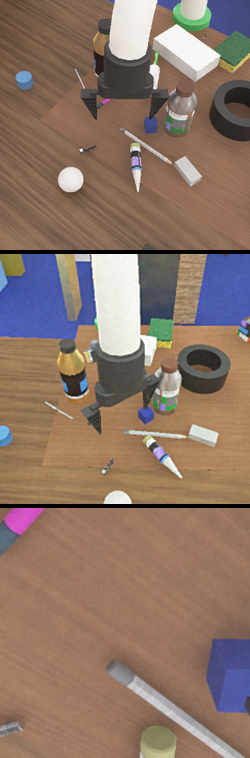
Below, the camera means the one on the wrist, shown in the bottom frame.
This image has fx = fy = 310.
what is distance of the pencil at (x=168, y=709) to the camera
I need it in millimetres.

approx. 151 mm

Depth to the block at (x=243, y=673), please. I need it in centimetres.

approx. 12.1 cm

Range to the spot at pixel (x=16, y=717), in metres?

approx. 0.165 m

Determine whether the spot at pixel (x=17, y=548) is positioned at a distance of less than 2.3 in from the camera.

nope

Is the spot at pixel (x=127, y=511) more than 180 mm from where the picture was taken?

nope

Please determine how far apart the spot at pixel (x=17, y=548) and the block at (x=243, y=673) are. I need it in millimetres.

approx. 100 mm

